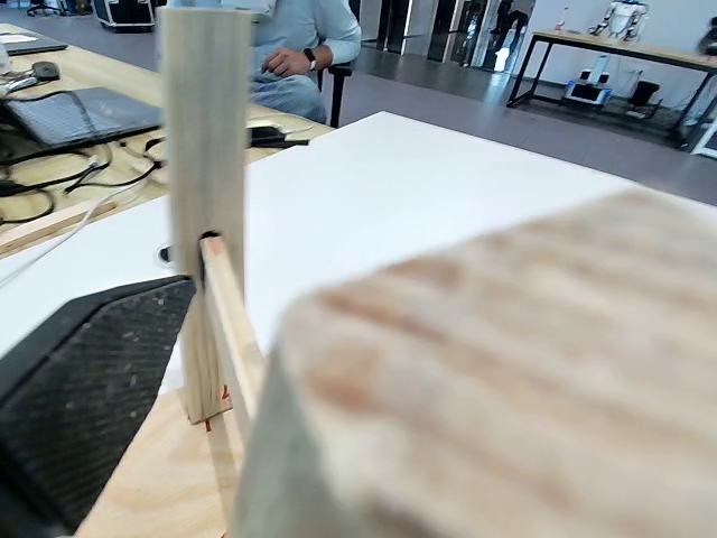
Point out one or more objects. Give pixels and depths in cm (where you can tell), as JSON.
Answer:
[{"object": "seat board", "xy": [157, 481]}, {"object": "crossbar", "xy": [230, 326], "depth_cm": 12.2}, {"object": "leg", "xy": [205, 168]}]

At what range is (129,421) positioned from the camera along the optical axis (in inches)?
2.59

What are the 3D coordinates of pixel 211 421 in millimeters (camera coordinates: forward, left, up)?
(241, 103, -102)

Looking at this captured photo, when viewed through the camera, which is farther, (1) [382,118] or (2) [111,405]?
(1) [382,118]

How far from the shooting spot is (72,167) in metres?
0.535

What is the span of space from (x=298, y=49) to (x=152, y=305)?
1.330m

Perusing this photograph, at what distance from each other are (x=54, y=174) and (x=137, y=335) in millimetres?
636

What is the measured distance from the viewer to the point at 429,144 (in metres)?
0.739

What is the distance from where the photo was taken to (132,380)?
66mm

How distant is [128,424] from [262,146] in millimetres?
673

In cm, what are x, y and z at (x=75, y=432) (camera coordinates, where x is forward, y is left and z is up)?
(5.1, 4.3, -2.3)

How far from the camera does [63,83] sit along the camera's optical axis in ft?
2.852

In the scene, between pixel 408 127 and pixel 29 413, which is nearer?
pixel 29 413

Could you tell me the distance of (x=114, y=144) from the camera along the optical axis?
610mm

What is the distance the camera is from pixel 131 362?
2.61 inches

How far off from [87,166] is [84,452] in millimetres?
652

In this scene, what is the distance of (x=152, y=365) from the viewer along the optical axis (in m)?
0.075

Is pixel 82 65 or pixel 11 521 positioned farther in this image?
pixel 82 65
